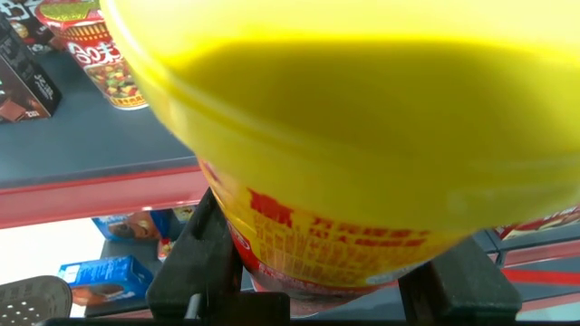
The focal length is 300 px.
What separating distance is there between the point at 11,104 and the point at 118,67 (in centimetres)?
12.5

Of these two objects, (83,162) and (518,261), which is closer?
(83,162)

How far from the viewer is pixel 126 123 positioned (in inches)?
12.21

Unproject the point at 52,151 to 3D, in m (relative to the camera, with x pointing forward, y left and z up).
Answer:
(0.285, 0.232, 0.018)

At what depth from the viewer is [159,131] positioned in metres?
0.303

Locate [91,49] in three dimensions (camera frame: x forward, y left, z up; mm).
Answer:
(259, 177, 106)

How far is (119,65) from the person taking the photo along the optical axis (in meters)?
0.277

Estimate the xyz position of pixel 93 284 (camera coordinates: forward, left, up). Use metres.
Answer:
(0.548, 0.367, -0.215)

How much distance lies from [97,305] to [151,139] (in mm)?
493

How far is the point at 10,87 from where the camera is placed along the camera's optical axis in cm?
28.5

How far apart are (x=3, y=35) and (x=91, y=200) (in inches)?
6.75

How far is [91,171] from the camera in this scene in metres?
0.269

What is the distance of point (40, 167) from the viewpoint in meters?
0.273

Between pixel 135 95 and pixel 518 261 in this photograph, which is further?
pixel 518 261

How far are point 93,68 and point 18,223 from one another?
0.159 metres

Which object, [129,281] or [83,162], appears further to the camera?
[129,281]

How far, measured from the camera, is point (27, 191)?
25.7 cm

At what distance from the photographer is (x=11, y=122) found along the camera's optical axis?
0.311 metres

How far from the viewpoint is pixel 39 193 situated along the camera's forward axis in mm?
259

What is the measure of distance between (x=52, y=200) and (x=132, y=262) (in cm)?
38.7

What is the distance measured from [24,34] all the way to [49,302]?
0.335 m
